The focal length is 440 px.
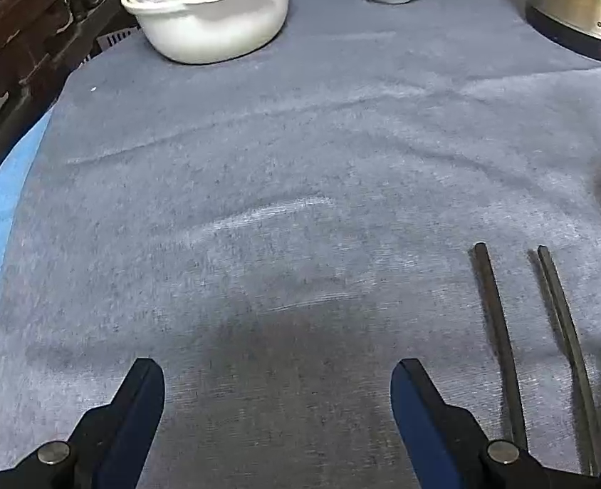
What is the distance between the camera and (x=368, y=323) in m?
0.22

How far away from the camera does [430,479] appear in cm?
7.8

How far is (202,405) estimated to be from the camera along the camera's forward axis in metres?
0.20

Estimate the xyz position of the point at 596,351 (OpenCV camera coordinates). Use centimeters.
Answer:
(16.0, 5.6, 19.1)

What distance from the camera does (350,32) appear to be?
16.39 inches

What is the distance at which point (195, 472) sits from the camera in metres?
0.18

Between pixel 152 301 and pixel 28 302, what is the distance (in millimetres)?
95

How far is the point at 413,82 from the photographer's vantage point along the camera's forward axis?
348 mm

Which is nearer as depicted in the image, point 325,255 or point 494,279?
point 494,279

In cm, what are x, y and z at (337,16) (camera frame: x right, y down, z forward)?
(4.5, -25.6, 44.5)

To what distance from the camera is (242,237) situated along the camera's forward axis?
0.862 feet

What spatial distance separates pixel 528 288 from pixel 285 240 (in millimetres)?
144

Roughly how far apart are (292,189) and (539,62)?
0.30 m

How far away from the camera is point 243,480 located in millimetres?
174

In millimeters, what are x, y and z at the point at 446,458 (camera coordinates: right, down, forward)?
(29, 41, 74)

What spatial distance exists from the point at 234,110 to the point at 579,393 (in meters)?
0.32

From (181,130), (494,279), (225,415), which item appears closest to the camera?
(225,415)

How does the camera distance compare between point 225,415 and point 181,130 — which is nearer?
point 225,415

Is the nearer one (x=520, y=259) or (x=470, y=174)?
(x=520, y=259)

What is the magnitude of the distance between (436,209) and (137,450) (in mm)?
224

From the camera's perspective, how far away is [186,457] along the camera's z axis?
0.18 m

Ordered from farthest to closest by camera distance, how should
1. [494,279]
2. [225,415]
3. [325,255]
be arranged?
[325,255] → [494,279] → [225,415]

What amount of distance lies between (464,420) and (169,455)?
0.15 metres
